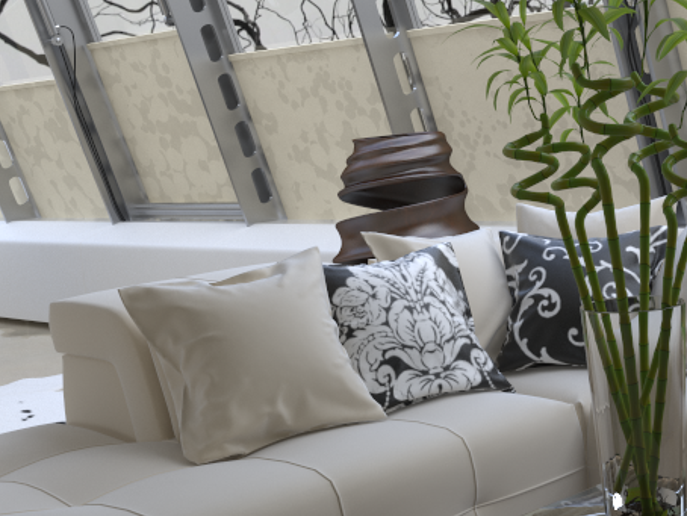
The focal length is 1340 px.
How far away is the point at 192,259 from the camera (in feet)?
26.9

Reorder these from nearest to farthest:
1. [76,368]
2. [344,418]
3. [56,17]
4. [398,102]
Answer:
[344,418] → [76,368] → [398,102] → [56,17]

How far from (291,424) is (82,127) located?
590 centimetres

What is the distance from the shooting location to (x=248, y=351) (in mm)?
3643

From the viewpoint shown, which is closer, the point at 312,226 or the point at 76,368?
the point at 76,368

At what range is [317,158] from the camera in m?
7.81

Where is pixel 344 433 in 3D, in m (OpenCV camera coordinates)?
(0.00, 0.48, 3.65)

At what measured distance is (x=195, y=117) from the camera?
28.0 ft

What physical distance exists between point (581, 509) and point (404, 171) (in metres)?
3.00

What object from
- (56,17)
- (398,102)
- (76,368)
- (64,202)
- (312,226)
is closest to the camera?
(76,368)

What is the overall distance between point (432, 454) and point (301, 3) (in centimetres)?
438

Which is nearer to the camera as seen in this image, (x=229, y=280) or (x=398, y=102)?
(x=229, y=280)

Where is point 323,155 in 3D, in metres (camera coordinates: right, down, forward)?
(-0.11, -0.59, 7.76)

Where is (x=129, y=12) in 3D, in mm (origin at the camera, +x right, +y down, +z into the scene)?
(-1329, -1535, 8688)

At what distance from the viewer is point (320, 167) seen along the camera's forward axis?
25.7 ft

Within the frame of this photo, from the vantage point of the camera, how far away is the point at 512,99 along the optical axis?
268 cm

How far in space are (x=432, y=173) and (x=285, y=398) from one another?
2363 mm

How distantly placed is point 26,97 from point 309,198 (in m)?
2.95

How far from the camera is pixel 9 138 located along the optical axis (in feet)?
34.3

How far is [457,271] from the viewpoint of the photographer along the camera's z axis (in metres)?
4.26

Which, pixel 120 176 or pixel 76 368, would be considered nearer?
pixel 76 368

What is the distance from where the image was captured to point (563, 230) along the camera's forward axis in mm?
2522

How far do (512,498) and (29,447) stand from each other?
1.36 meters
